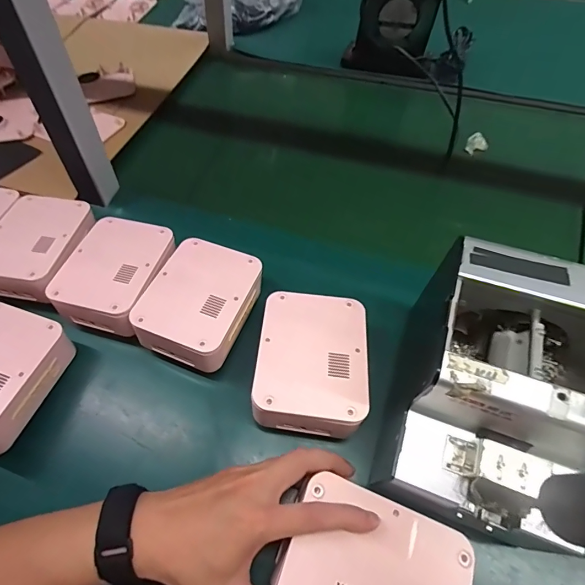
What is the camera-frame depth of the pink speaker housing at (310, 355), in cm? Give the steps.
Edges: (310, 294), (310, 434)
Physical size parallel to the image plane ≈ 13.3 cm
Size in the image = 434 - 294 = 140 px
Focal length ≈ 390 px
Depth = focal length × physical size / size in the image = 390 × 13.3 / 140 = 37.0 cm
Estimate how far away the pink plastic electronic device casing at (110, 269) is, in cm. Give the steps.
Edges: (133, 220), (84, 326)
Physical size parallel to the image plane ≈ 13.1 cm
Size in the image = √((133 - 84)² + (326 - 220)²) = 117 px
Depth = focal length × physical size / size in the image = 390 × 13.1 / 117 = 43.7 cm
